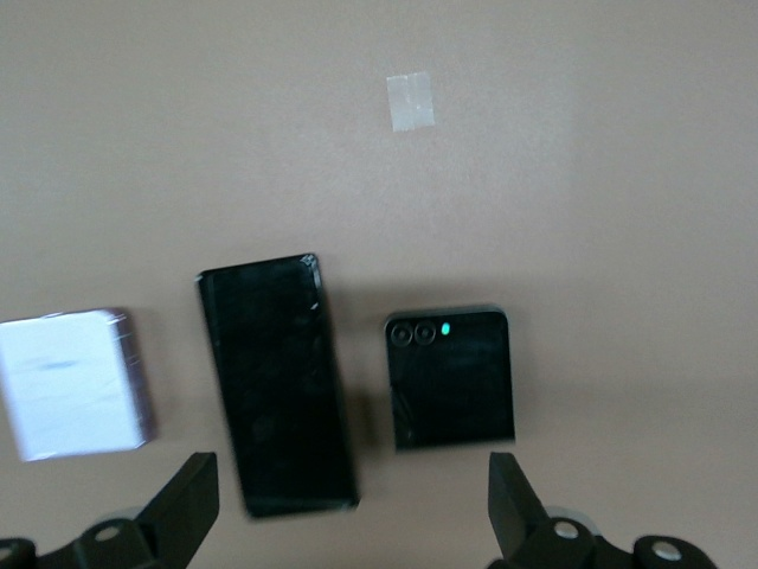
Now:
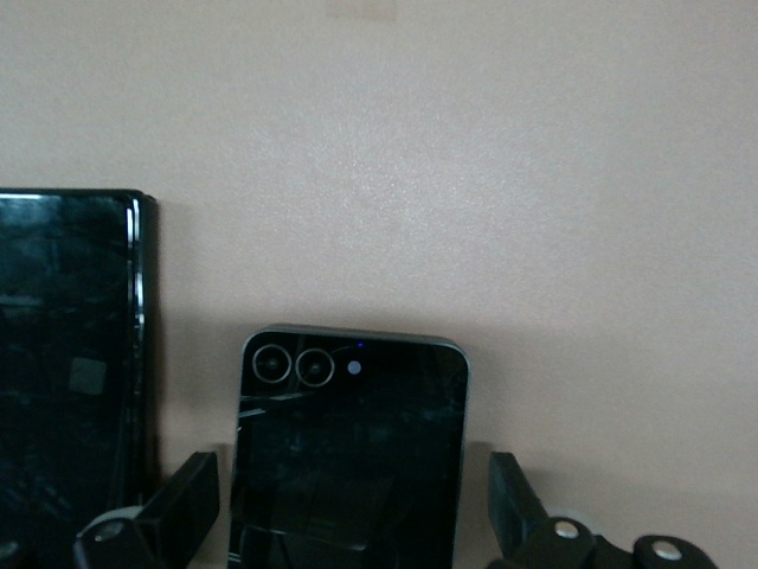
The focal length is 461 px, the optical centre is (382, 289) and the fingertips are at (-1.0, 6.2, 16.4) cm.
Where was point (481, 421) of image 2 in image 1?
[519, 357]
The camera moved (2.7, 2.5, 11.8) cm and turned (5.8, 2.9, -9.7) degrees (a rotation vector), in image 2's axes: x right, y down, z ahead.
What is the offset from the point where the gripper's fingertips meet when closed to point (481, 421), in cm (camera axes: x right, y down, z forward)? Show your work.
Same point in image 1: (519, 357)
Lens distortion: too large to triangulate
Depth by eye ≈ 15.8 cm
Right of the camera = (x - centre x) · depth / focal length = (481 - 382) · 15.8 / 461 = 3.4 cm
Down from the camera = (y - centre y) · depth / focal length = (421 - 289) · 15.8 / 461 = 4.5 cm
From the fingertips = (right, down, depth) - fingertips = (3.4, 4.5, 15.8) - (-1.0, 6.2, 16.4) = (4.4, -1.7, -0.6) cm
If I closed now, would that point be between the fingertips? maybe
